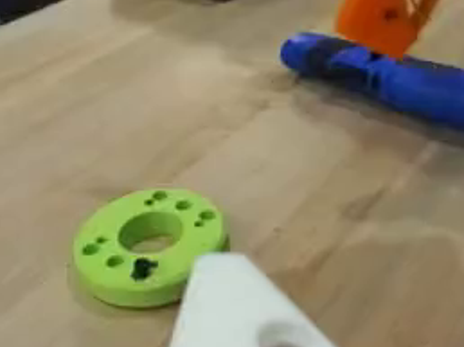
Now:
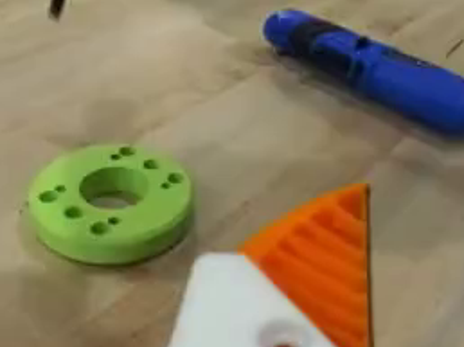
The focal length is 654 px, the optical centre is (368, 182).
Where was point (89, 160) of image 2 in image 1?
[125, 209]
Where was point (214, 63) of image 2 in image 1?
[238, 96]
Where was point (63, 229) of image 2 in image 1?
[107, 278]
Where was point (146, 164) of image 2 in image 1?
[178, 205]
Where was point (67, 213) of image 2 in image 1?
[109, 262]
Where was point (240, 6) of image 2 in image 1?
[257, 35]
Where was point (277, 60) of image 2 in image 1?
[299, 83]
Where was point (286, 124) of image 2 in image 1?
[311, 147]
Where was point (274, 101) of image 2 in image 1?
[297, 125]
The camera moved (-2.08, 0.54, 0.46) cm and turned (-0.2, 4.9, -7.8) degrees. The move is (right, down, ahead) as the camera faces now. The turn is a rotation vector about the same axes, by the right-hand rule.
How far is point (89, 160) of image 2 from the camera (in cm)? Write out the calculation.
In image 1: (125, 209)
Lens distortion: small
Without the rotation = (125, 209) rotated by (0.2, -4.9, 7.8) degrees = (58, 169)
Parallax in x = 58 − 89 = -31 px
Pixels from centre = 58 − 368 = -310 px
Depth = (focal length × move right − pixels from centre × move ahead) / parallax = (654 × (-2.08) − (-310) × 0.46) / (-31) = (-1360.32 − (-142.6)) / (-31) = -1217.72 / (-31) = 39.3 cm
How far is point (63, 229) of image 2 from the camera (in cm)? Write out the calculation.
In image 1: (107, 278)
Lens distortion: small
Without the rotation = (107, 278) rotated by (0.2, -4.9, 7.8) degrees = (29, 238)
Parallax in x = 29 − 63 = -34 px
Pixels from centre = 29 − 368 = -339 px
Depth = (focal length × move right − pixels from centre × move ahead) / parallax = (654 × (-2.08) − (-339) × 0.46) / (-34) = (-1360.32 − (-155.94)) / (-34) = -1204.38 / (-34) = 35.4 cm
